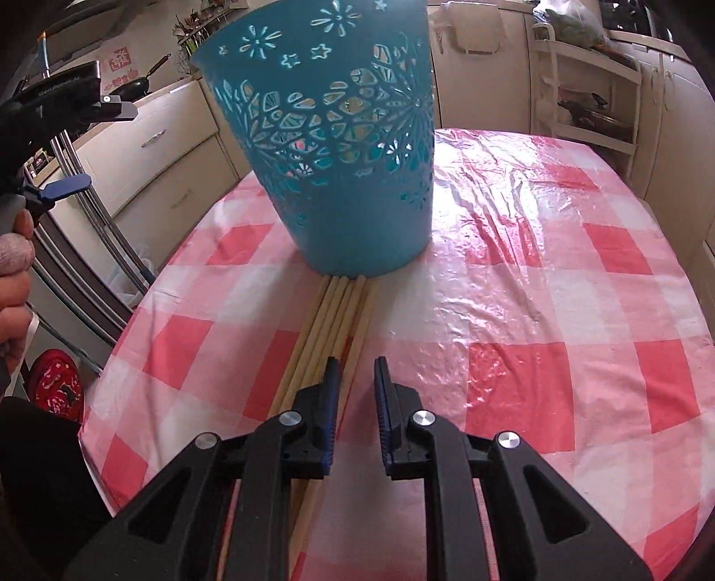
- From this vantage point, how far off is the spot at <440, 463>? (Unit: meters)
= 0.060
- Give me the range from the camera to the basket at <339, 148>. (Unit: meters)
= 0.104
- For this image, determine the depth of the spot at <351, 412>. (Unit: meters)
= 0.120
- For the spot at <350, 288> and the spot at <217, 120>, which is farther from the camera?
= spot at <217, 120>
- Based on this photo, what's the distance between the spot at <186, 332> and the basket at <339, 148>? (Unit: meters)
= 0.168
